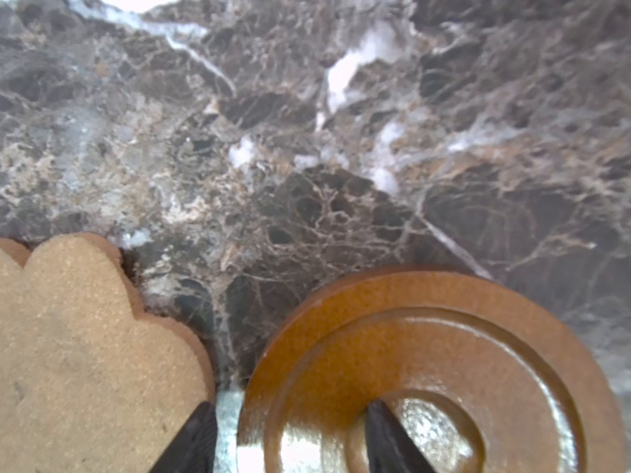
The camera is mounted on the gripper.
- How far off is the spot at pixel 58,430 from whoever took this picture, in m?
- That's 0.10m.
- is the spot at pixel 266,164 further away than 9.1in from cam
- no
